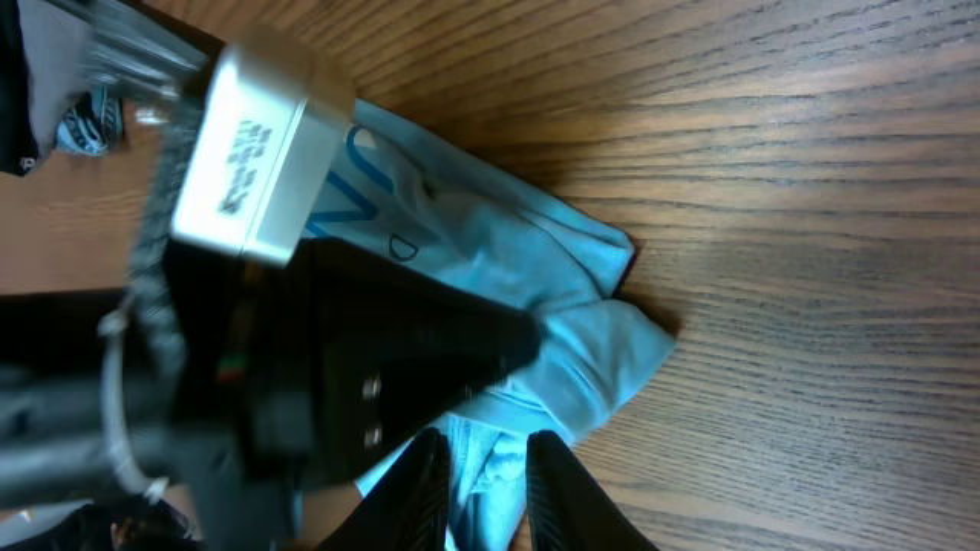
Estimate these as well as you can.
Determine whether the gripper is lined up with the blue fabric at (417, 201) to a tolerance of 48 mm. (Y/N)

Y

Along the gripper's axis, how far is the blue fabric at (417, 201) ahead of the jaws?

14.8 cm

